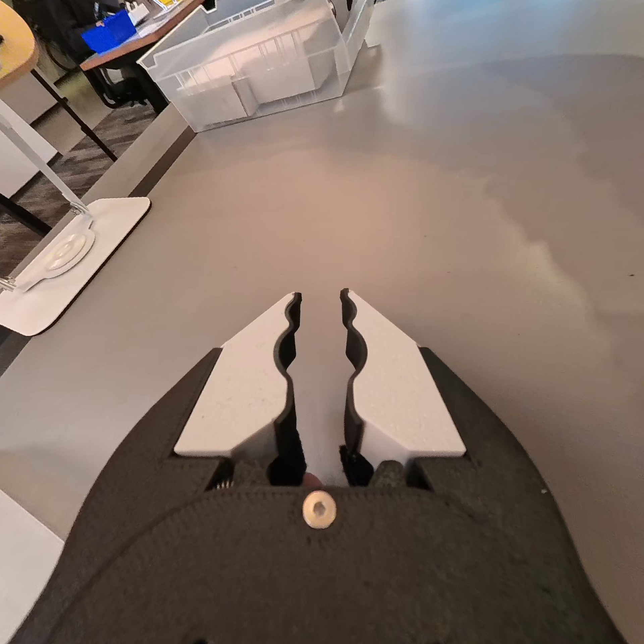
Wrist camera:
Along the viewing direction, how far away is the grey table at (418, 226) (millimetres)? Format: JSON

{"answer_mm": 218}

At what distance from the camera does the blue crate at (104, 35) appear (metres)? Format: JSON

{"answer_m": 1.73}

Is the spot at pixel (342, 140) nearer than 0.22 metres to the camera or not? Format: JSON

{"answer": false}

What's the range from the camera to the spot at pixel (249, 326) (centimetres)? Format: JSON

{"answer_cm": 10}

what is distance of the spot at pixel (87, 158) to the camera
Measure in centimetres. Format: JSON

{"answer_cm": 325}

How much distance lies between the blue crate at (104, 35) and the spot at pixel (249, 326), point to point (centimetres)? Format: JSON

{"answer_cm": 280}

